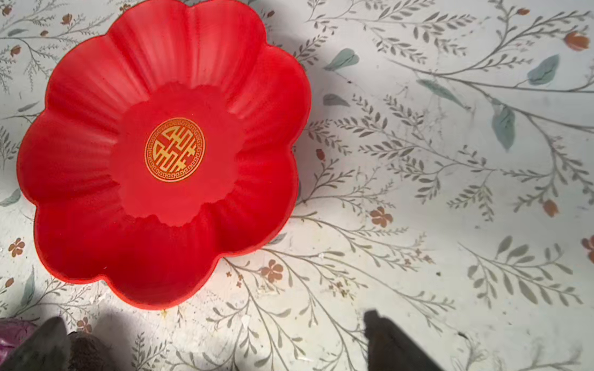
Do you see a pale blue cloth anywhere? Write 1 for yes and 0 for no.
0
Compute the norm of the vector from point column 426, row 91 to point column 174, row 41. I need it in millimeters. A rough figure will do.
230 mm
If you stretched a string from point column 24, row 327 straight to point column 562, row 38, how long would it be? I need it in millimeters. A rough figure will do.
About 478 mm, straight-line.
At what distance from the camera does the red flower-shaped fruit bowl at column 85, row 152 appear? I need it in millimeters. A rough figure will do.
It's about 312 mm away.
